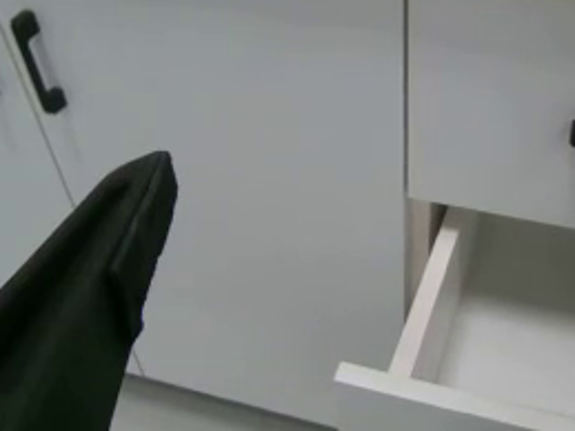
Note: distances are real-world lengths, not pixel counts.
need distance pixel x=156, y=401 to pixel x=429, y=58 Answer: Straight line: 74.5cm.
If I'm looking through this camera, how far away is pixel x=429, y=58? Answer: Roughly 54.8cm from the viewpoint.
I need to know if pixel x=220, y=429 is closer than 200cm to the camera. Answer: yes
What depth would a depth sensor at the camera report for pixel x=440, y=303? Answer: Maybe 64.8cm.
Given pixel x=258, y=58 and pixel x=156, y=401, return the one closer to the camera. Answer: Pixel x=258, y=58 is closest.
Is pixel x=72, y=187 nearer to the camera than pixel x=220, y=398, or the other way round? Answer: Pixel x=72, y=187 is closer to the camera.
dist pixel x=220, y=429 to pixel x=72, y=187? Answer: I'd say 43.4cm.
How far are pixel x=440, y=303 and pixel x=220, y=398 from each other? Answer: Best guess: 53.8cm.
